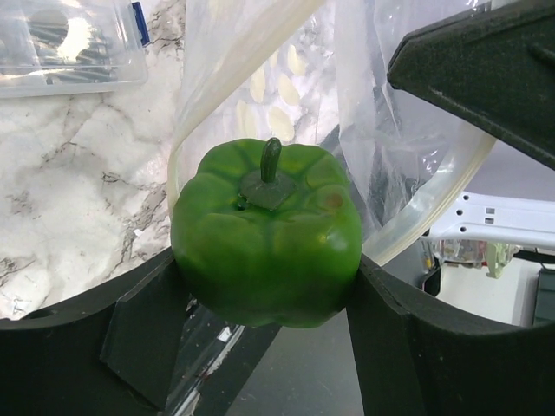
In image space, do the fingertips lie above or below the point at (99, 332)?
Above
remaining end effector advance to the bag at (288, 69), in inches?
Approx. 12.8 inches
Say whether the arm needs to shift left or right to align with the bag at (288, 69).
Right
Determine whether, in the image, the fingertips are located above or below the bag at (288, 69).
Below
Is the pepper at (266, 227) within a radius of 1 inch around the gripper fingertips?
No
